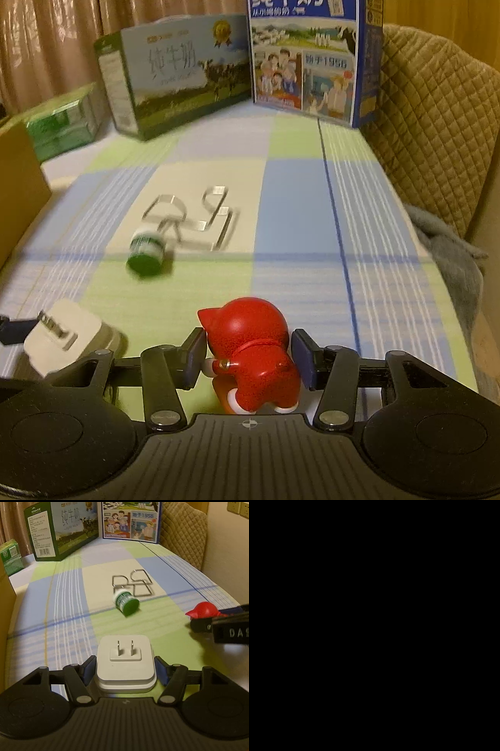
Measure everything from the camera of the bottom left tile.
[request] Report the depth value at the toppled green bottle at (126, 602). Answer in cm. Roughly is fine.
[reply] 21 centimeters
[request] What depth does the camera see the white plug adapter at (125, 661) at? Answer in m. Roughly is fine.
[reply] 0.13 meters
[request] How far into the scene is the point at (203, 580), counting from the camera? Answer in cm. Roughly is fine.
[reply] 30 centimeters
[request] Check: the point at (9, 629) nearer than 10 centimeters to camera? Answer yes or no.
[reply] no
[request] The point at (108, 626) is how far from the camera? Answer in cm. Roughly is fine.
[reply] 21 centimeters
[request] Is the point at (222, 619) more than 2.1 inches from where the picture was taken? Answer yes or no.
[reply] yes
